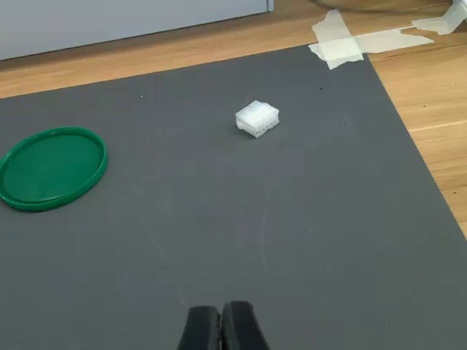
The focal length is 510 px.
### If the white terminal started tipping sideways toward the green lid, which side of the white terminal, left or right as the camera sees it, would need a brace?
left

### Sweeping the white terminal away from the green lid means moving it which way in the image, right or left?
right

